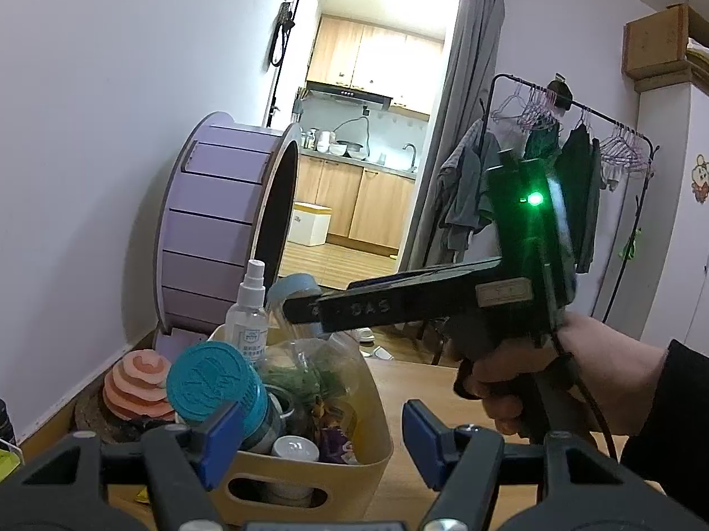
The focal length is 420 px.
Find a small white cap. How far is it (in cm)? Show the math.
Pixel: (295, 450)
Opposite edges: (272, 445), (318, 451)
Size in pixels = √((318 − 272)² + (451 − 445)²) = 46 px
True size ≈ 2.8 cm
Distance = focal length × true size ÷ size in pixels = 420 × 2.8 ÷ 46 = 25.6 cm
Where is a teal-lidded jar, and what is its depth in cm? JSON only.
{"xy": [216, 383], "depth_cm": 19.4}
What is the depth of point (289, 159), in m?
1.553
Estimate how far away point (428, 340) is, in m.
2.098
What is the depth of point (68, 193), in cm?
78.2
